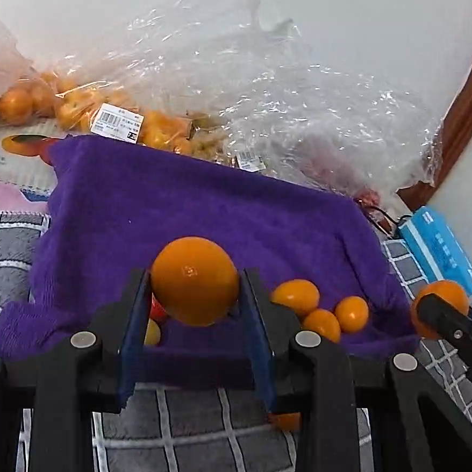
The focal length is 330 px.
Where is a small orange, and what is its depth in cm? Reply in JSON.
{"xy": [194, 280], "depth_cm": 10.7}
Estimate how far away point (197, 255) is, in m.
0.111
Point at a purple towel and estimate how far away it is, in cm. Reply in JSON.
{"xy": [200, 207], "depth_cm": 32.9}
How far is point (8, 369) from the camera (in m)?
0.066
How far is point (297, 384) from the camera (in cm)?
6.7
